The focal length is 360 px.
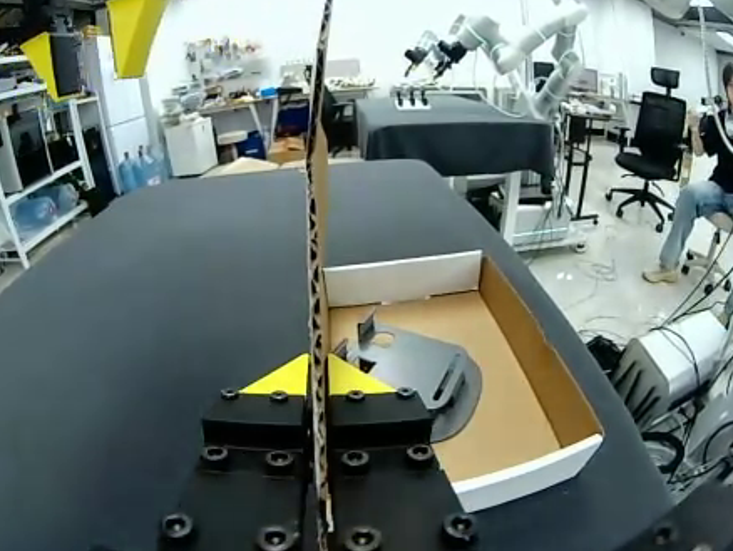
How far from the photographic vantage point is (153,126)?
3.606 m

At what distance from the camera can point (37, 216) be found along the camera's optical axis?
2017mm

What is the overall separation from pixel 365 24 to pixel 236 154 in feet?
8.239

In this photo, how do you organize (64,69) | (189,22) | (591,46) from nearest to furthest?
(64,69)
(189,22)
(591,46)

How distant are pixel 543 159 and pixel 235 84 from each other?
440.0 cm

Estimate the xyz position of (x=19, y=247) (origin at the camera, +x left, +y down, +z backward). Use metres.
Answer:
(2.726, -0.115, -1.785)

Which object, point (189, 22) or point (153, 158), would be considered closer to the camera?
point (153, 158)

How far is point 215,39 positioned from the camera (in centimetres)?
375.4

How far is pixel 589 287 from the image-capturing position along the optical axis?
156.2cm

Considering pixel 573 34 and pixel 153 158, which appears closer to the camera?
pixel 573 34

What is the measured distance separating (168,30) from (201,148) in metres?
2.239

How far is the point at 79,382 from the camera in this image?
208mm

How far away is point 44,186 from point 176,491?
11.635ft

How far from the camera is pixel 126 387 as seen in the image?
0.213 meters

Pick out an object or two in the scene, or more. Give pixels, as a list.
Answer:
- raised lid (323,173)

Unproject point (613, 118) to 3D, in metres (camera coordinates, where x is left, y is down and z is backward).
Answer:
(-1.599, -0.896, -1.660)

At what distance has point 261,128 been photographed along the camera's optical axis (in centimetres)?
403.4

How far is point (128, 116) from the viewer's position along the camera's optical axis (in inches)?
124.00
